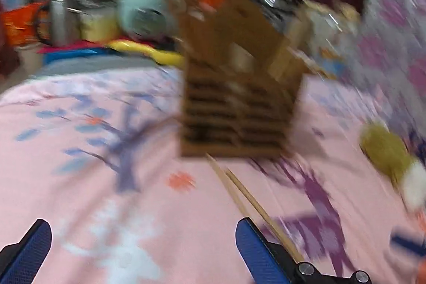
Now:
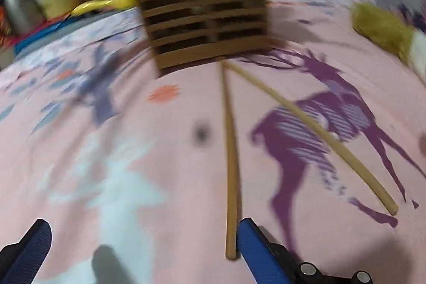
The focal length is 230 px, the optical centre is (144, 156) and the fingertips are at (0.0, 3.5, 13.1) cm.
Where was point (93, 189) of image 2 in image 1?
[105, 252]
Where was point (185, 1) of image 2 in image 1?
[225, 104]
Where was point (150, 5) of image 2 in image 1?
[194, 101]
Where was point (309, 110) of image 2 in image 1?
[293, 229]
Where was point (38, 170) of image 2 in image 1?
[56, 215]
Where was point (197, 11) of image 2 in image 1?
[231, 114]
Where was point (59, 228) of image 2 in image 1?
[69, 275]
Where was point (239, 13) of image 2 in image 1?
[265, 125]
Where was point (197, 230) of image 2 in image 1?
out of view
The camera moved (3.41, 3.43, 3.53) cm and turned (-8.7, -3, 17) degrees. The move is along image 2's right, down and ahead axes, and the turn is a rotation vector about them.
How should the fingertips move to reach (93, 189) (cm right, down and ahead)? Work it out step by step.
In image 1: (105, 252)
Lens distortion: small
Without the rotation = (105, 252) rotated by (8.7, 3, -17) degrees = (142, 218)
Shift in x = 142 - 93 = 49 px
Pixels from centre = 142 - 144 = -2 px
Depth = (focal length * move right - pixels from centre * move ahead) / shift = (230 * 3.41 - (-2) * 3.53) / 49 = (784.3 - (-7.06)) / 49 = 791.36 / 49 = 16.2 cm
Right of the camera = (x - centre x) * depth / focal length = (93 - 144) * 16.2 / 230 = -3.6 cm
Down from the camera = (y - centre y) * depth / focal length = (189 - 156) * 16.2 / 230 = 2.3 cm
From the fingertips = (right, down, depth) - fingertips = (-3.6, 2.3, 16.2) - (0.0, 3.5, 13.1) = (-3.6, -1.2, 3.1) cm
Between the fingers? no
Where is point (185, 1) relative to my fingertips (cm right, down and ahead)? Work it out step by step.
In image 1: (225, 104)
Lens distortion: too large to triangulate
Depth ≈ 18.0 cm
Right of the camera ≈ 3.9 cm
Down from the camera ≈ -14.8 cm
From the fingertips = (right, down, depth) - fingertips = (3.9, -14.8, 18.0) - (0.0, 3.5, 13.1) = (3.9, -18.3, 4.9) cm
Between the fingers? no
